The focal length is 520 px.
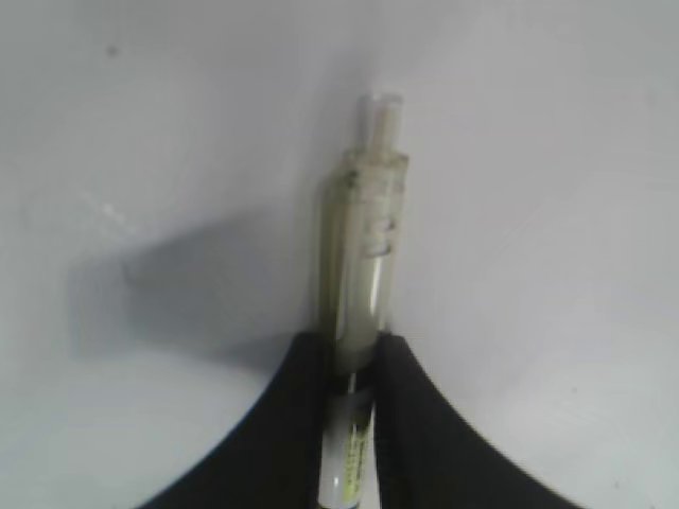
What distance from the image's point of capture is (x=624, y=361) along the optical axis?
123 mm

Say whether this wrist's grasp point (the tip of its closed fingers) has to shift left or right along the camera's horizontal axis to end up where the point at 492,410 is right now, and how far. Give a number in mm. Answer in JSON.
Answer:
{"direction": "right", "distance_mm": 34}

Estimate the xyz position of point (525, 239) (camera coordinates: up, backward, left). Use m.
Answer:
(-0.001, -0.110, -0.039)

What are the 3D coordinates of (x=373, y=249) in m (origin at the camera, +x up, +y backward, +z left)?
(-0.002, -0.099, -0.006)

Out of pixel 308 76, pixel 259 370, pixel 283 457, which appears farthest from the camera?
pixel 259 370

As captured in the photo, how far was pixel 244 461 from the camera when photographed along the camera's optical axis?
72 mm

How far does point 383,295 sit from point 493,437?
0.168 feet

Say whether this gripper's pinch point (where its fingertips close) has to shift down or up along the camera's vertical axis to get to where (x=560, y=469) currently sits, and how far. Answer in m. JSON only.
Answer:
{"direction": "down", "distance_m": 0.027}

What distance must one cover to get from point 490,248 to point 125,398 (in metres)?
0.09

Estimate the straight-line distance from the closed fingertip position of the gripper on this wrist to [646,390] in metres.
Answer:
0.07

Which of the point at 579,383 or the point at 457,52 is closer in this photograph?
the point at 457,52

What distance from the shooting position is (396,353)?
107 mm

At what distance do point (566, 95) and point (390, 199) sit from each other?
0.04 m

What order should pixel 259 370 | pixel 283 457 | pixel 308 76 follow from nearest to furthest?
1. pixel 283 457
2. pixel 308 76
3. pixel 259 370

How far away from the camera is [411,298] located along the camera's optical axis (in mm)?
113

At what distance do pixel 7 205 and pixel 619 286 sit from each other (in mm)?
126

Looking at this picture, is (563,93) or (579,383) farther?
(579,383)

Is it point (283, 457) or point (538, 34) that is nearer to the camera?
point (283, 457)

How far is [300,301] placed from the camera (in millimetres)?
112

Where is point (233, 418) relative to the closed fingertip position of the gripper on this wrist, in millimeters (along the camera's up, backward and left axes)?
(-10, 0, 27)

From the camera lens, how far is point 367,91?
0.10 metres

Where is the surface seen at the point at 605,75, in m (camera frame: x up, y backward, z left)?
(0.030, -0.100, -0.050)

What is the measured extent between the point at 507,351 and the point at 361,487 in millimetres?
46

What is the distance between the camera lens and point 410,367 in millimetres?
101

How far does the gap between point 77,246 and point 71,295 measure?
1.1 centimetres

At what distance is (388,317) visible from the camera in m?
0.11

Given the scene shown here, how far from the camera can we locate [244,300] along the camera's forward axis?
11.1 centimetres
